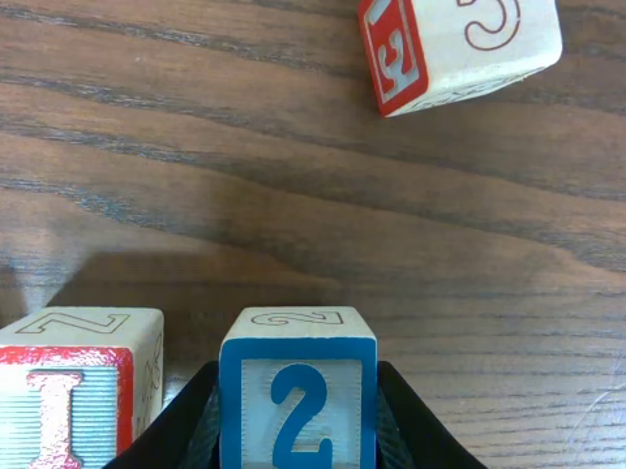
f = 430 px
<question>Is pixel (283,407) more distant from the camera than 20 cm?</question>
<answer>no</answer>
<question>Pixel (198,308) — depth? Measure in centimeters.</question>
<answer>10.8</answer>
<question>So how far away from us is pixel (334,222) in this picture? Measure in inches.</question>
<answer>4.4</answer>
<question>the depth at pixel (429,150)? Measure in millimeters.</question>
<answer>115</answer>
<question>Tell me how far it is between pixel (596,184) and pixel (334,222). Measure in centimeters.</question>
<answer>7.8</answer>
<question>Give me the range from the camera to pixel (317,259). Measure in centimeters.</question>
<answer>11.2</answer>
